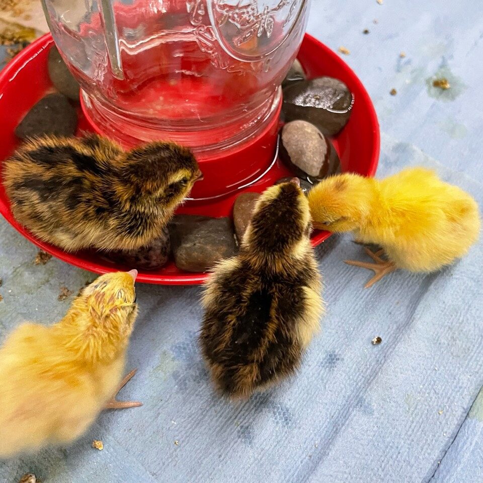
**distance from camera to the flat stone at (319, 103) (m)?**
Around 0.278 m.

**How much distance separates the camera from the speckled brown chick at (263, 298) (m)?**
Around 0.219 m.

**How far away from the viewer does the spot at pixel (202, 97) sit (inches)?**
Around 10.5 in.

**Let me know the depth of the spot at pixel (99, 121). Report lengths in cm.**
Around 26.2 cm.

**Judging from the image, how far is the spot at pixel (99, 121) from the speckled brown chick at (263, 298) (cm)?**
Around 9.4 cm.

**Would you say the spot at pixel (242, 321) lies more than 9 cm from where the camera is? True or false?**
True.

